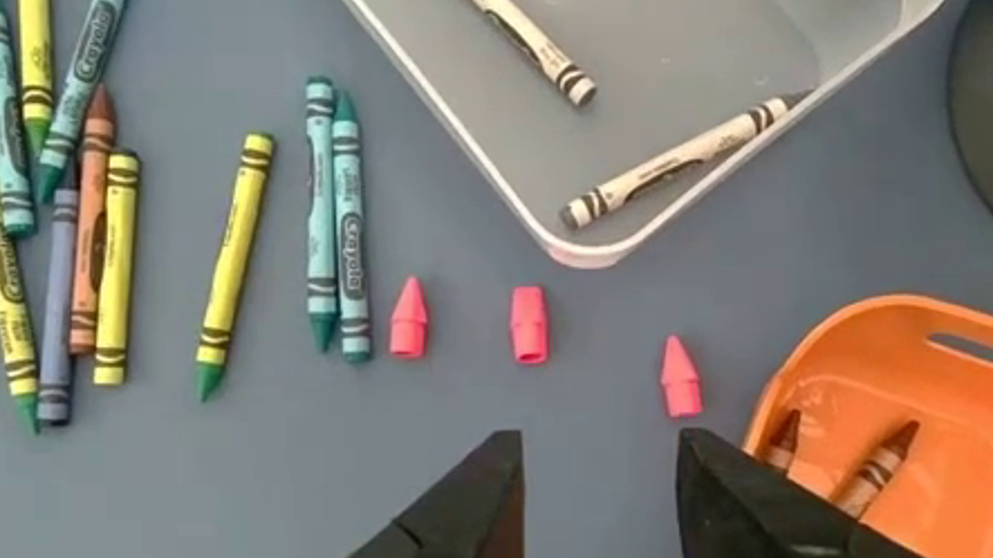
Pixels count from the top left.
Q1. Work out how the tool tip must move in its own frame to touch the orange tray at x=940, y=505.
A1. 114 mm right / 69 mm down / 97 mm forward.

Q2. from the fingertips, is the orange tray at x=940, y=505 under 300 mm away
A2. Yep.

